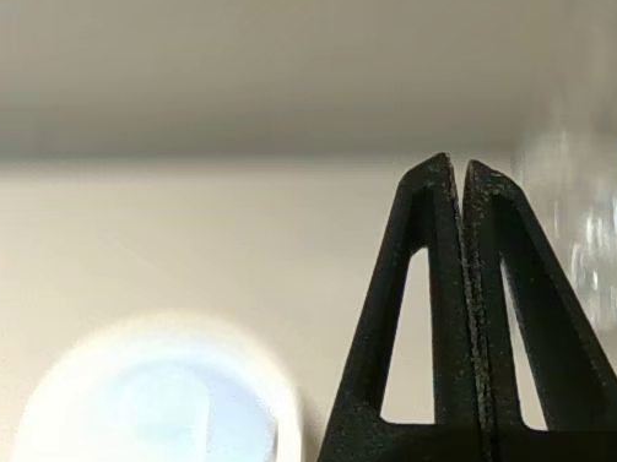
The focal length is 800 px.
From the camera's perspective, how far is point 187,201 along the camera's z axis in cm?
36.8

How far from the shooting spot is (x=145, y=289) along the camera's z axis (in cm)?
33.7

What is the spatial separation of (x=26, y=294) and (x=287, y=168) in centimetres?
12.7

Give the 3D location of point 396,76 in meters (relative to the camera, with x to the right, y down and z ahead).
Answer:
(0.043, -0.074, 0.379)

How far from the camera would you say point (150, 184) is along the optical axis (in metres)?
0.373

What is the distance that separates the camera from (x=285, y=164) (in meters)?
0.414

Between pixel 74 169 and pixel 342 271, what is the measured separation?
0.152 meters

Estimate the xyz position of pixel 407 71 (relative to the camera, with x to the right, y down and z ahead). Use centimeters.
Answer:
(4.8, -7.6, 37.7)

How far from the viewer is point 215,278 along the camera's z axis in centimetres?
34.1

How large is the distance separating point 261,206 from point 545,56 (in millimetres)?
154

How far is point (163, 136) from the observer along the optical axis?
39.8 cm

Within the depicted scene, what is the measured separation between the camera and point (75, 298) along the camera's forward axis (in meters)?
0.333

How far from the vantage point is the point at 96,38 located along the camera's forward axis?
0.357m

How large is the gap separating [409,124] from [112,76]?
14.4 cm

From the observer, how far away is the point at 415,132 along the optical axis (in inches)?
15.95

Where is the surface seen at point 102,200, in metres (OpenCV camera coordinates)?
(-0.090, -0.014, 0.365)
